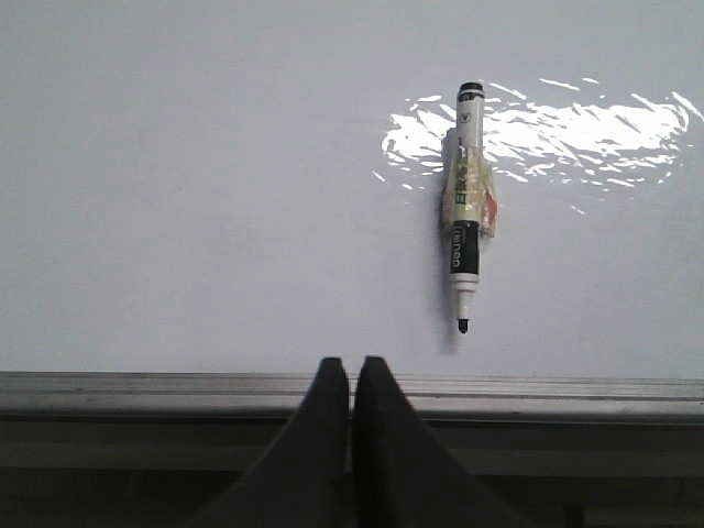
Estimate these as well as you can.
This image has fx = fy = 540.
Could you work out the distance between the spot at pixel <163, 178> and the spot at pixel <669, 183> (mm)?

About 296 millimeters, straight-line.

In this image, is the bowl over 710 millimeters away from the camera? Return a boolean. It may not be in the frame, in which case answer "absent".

absent

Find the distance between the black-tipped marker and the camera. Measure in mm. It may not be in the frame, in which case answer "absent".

I'd estimate 285 millimeters.

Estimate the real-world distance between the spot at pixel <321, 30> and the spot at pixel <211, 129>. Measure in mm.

Roughly 95 millimeters.

